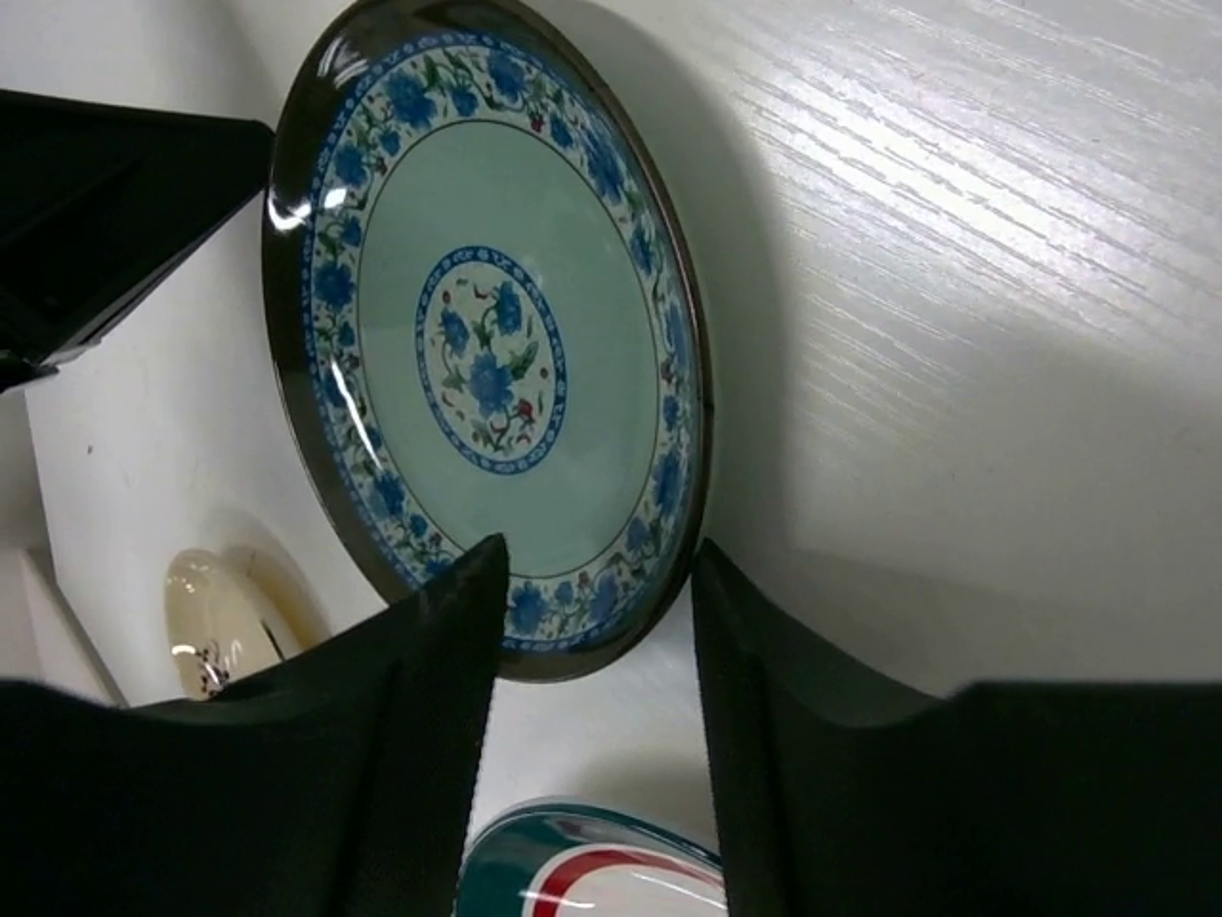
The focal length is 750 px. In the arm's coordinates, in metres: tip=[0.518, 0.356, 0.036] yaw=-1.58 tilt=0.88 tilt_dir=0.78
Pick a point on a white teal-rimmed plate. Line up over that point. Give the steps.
White teal-rimmed plate: pixel (485, 325)
Spot straight below the gripper: (625, 536)
Gap right in the image ~ -0.043 m
Gap up in the image ~ 0.039 m
Image right, in the arm's axes = (cos(yaw), sin(yaw)) = (cos(-1.58), sin(-1.58)) = (-0.009, -1.000)
Image up, in the arm's axes = (-sin(yaw), cos(yaw)) = (1.000, -0.009)
Move = gap right * image right + gap up * image up = -0.043 * (-0.009, -1.000) + 0.039 * (1.000, -0.009) = (0.039, 0.043) m
New position = tip + move = (0.518, 0.356) + (0.039, 0.043) = (0.557, 0.399) m
Length of the move = sqrt(0.039**2 + 0.043**2) = 0.058 m
Lined up to begin with (within 0.02 m)? 0.058 >= 0.02, so no
